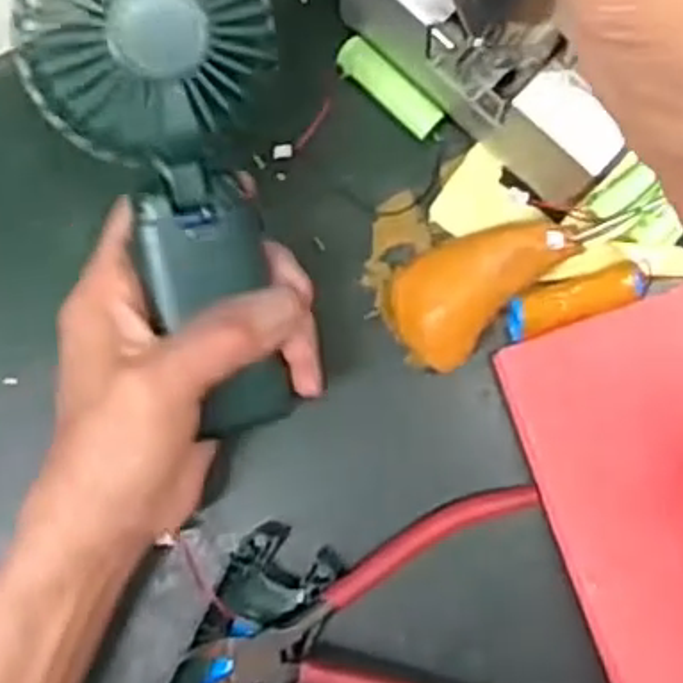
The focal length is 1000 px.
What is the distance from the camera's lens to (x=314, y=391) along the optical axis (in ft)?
1.220

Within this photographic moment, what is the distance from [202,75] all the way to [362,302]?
0.125 metres

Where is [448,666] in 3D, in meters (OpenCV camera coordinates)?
(0.045, 0.135, 0.414)

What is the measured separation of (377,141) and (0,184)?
6.25 inches

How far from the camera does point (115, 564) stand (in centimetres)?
36.2

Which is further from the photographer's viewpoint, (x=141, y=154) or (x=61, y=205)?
(x=61, y=205)

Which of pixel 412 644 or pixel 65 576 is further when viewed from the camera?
pixel 412 644

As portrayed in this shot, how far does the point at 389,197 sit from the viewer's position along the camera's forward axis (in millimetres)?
415

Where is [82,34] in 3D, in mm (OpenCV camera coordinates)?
(-83, -99, 327)

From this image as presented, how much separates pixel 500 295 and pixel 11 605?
0.688 feet

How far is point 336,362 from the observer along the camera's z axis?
1.387 feet

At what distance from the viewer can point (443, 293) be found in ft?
1.272

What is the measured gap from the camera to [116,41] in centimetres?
32.5

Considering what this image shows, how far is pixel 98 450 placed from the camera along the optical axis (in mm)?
332

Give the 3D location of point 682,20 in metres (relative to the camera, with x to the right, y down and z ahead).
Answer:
(0.055, -0.052, 0.159)

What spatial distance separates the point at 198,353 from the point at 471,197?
144 mm

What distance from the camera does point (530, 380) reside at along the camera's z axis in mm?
389

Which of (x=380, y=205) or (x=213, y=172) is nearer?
(x=213, y=172)

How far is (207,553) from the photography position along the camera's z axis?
0.411 meters

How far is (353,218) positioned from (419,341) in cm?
6.3

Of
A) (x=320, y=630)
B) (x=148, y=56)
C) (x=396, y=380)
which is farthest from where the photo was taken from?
(x=396, y=380)

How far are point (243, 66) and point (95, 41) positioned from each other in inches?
1.91

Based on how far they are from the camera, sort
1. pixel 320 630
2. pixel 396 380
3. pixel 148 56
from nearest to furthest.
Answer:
pixel 148 56, pixel 320 630, pixel 396 380
